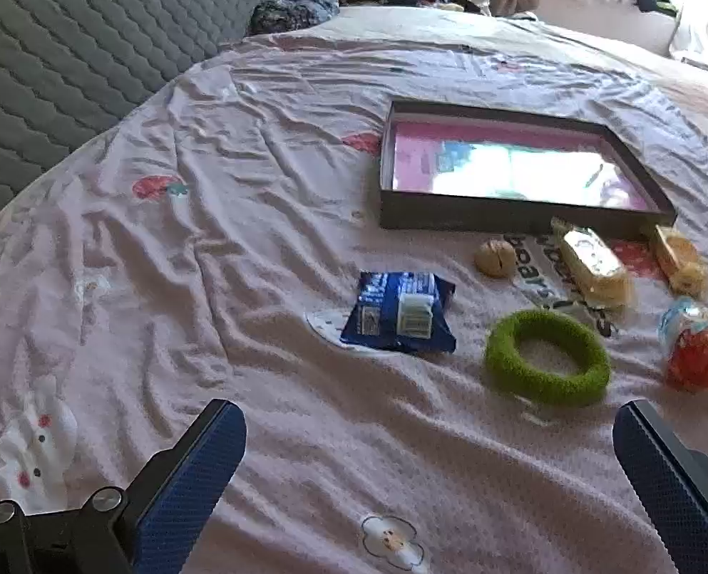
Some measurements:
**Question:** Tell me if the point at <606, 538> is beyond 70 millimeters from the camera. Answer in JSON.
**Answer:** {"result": true}

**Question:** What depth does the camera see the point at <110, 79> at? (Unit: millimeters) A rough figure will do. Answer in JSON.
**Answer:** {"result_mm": 623}

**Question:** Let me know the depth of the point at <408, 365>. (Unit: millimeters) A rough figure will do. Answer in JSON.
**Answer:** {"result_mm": 258}

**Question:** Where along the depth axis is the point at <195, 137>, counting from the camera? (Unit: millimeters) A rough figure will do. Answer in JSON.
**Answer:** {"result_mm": 524}

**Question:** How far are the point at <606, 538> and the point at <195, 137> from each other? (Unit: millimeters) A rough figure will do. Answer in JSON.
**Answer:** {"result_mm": 581}

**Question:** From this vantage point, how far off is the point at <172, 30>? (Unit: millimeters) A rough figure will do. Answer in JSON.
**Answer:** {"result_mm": 776}

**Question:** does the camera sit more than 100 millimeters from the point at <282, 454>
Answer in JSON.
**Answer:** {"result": true}

